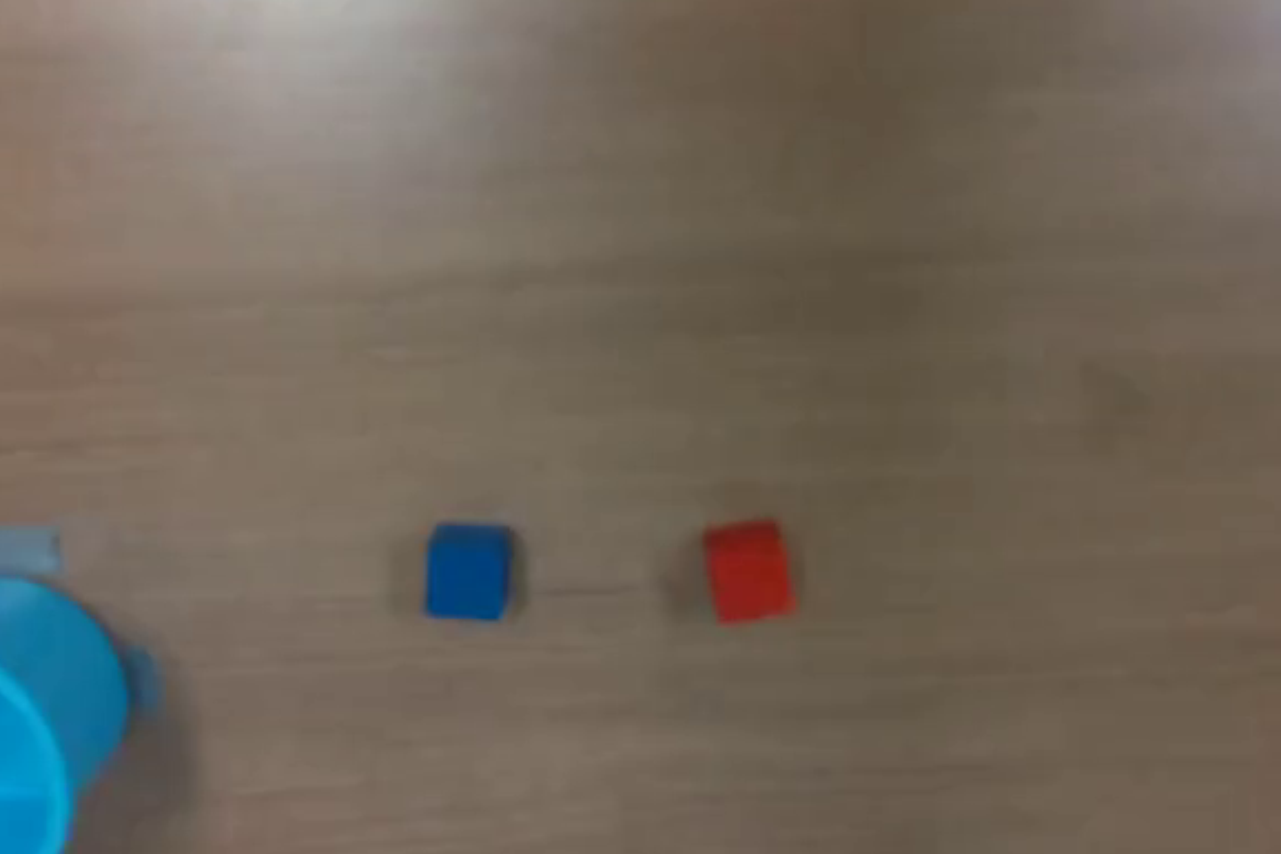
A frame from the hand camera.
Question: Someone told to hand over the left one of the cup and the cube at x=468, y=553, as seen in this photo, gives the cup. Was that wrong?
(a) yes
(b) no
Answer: b

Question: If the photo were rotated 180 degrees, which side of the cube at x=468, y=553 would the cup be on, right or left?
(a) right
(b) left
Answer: a

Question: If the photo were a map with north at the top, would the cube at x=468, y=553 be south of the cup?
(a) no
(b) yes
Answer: a

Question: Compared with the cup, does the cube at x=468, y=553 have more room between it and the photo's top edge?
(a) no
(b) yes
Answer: a

